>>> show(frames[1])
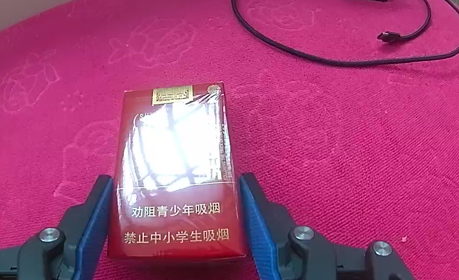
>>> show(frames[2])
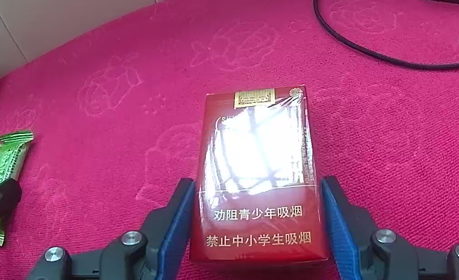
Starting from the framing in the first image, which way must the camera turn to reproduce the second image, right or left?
left
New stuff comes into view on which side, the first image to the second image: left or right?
left
